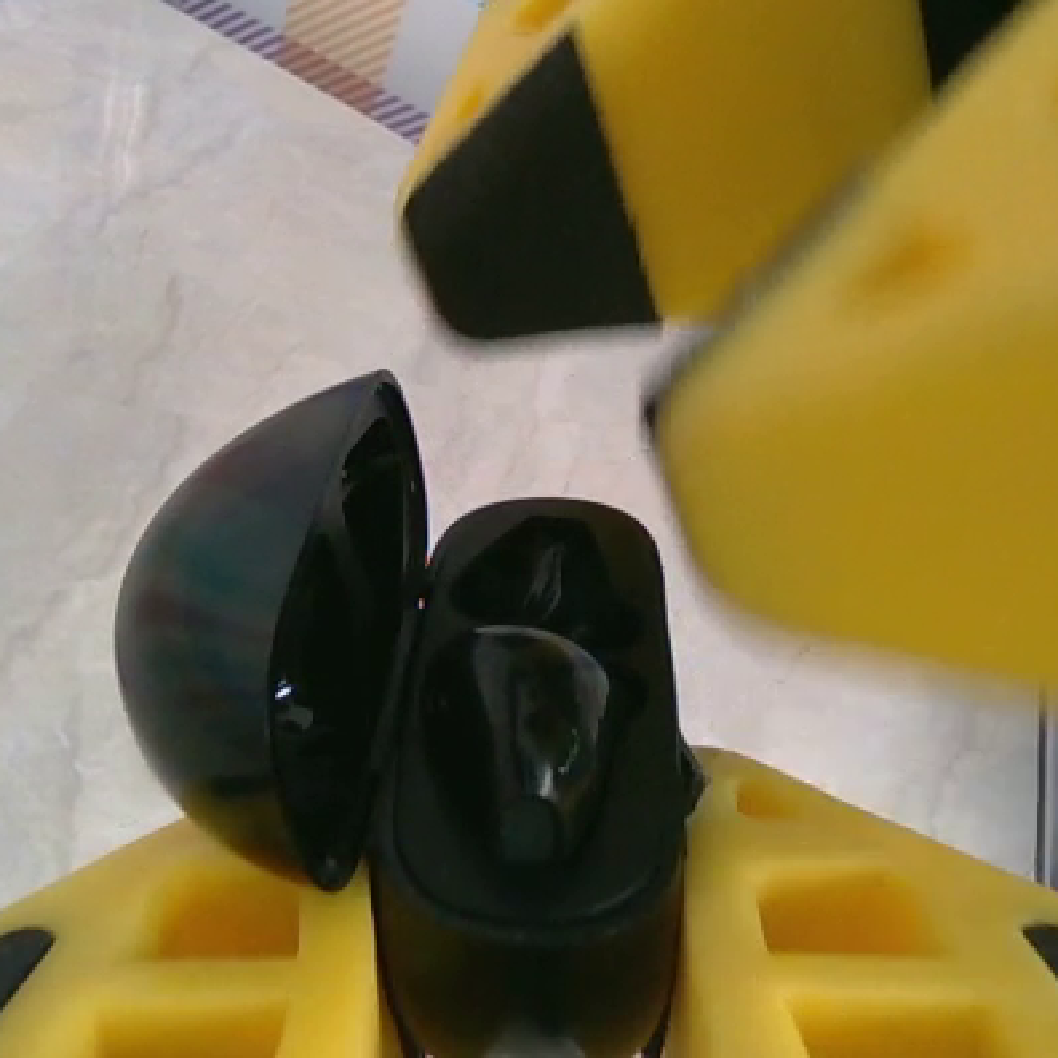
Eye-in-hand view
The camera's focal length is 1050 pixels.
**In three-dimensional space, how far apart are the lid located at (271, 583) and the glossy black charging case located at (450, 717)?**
0.016 m.

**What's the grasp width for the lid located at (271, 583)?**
0.021 m.

